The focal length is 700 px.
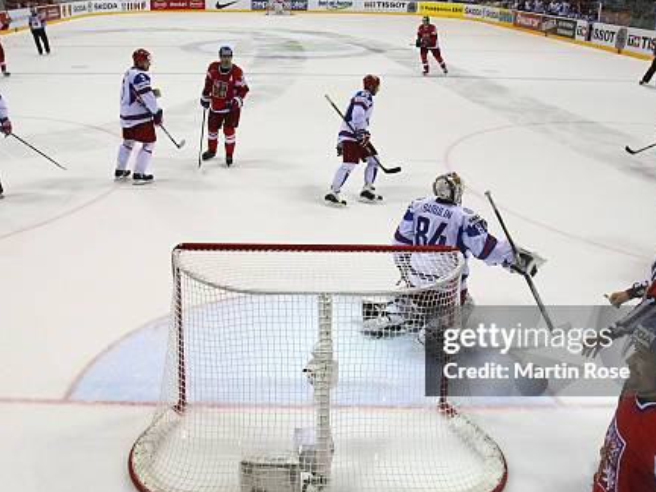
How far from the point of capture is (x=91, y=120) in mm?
11351

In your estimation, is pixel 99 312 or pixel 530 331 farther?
pixel 99 312

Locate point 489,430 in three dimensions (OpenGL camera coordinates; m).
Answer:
(0.88, -1.00, -3.76)

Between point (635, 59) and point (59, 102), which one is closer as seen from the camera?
point (59, 102)

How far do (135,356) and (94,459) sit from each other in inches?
41.5

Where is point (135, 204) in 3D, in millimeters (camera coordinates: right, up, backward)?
(-2036, 442, -7430)

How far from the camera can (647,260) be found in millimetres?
6213

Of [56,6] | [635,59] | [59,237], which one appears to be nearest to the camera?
[59,237]

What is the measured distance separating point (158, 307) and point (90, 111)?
7926 millimetres

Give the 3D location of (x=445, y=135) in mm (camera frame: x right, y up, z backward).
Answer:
(1807, 1689, -10665)

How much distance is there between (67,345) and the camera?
4.59m

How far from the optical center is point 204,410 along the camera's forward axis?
3792 millimetres

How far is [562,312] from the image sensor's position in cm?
507

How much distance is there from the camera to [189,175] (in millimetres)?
8561

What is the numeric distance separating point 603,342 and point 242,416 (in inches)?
74.7

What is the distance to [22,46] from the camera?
20.9m

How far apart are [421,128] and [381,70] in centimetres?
639

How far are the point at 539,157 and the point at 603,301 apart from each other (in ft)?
15.2

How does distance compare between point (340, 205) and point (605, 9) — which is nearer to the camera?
point (340, 205)

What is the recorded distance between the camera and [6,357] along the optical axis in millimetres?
4444

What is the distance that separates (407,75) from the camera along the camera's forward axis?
16.5 meters

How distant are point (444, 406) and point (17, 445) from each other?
7.38ft

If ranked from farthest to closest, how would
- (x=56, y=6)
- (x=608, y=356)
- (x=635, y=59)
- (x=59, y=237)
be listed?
1. (x=56, y=6)
2. (x=635, y=59)
3. (x=59, y=237)
4. (x=608, y=356)
